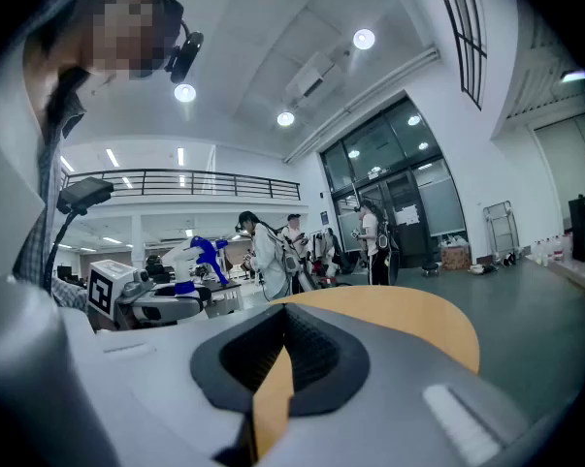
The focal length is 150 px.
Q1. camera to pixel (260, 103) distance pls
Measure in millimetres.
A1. Maybe 2841 millimetres.

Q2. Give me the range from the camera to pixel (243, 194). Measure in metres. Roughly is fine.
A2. Maybe 3.55 metres.

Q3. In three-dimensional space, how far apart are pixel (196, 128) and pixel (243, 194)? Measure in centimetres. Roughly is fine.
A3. Roughly 216 centimetres.

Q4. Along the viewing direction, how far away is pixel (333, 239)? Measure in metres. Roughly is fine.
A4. Somewhere near 3.78 metres.

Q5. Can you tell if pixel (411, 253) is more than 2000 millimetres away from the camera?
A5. Yes

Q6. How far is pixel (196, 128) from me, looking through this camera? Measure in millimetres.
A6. The depth is 2812 millimetres.

